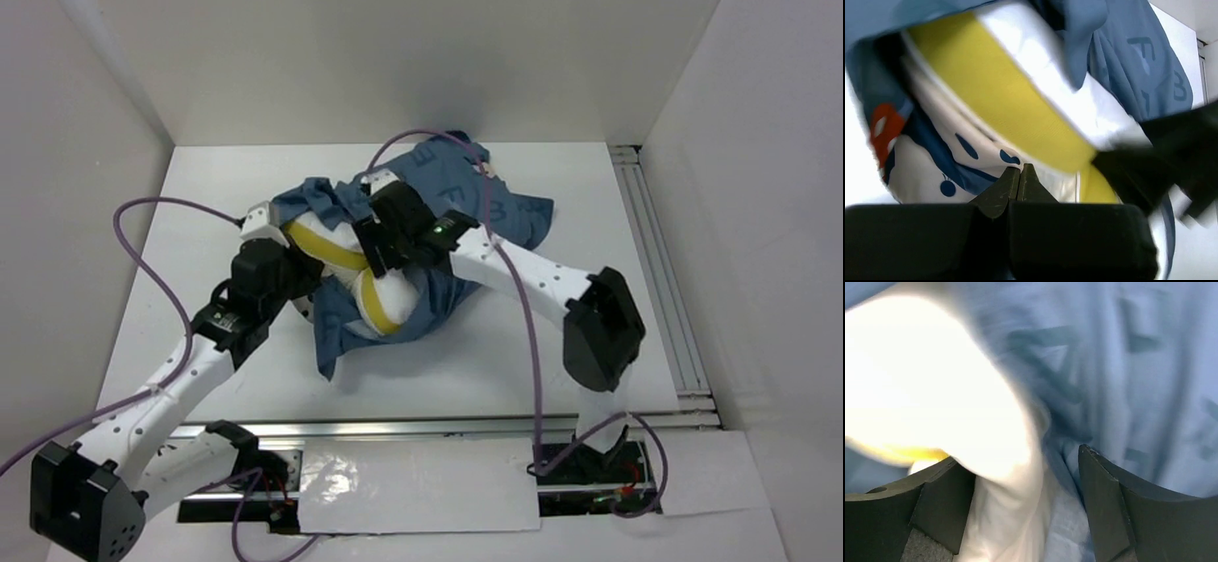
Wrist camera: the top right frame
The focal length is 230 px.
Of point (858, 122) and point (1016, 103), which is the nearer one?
point (1016, 103)

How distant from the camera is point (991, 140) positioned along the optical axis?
5.97 inches

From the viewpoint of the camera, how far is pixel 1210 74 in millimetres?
735

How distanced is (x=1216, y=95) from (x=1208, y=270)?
0.51 m

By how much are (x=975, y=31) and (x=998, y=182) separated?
0.10 m

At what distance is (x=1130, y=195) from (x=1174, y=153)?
52mm

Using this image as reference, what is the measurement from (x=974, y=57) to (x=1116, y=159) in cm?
13.1

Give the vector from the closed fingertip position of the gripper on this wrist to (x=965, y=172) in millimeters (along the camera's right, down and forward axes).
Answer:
(-43, 6, 22)

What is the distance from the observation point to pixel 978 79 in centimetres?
14.5

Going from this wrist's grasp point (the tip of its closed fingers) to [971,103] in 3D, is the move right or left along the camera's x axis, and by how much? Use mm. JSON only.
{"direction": "left", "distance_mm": 32}

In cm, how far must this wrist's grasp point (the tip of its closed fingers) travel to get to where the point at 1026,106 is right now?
4.1

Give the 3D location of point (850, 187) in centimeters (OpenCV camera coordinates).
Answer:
(-19.5, 4.9, 24.4)

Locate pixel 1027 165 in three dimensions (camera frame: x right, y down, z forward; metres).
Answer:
(-0.003, 0.014, 0.133)

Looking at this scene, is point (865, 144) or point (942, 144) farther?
point (865, 144)

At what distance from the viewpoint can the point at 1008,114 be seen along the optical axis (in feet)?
0.50

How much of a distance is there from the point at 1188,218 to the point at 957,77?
186 mm

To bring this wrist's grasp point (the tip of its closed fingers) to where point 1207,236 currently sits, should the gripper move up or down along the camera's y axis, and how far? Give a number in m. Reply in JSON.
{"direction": "down", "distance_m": 0.214}

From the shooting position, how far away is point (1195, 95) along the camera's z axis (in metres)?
0.64

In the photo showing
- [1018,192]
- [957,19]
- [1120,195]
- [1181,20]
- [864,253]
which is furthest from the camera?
[1181,20]

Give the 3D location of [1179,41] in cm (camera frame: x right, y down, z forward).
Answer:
(41.7, -28.5, 63.9)

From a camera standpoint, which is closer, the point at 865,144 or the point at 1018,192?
the point at 1018,192

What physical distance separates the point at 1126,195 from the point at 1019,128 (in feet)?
0.35

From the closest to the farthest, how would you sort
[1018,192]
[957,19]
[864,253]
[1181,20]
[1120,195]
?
[864,253], [1018,192], [957,19], [1120,195], [1181,20]

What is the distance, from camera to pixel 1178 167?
0.15m

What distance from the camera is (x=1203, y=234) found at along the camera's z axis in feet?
1.80

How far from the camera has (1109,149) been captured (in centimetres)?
18.5

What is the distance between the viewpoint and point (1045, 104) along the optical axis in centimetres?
15.9
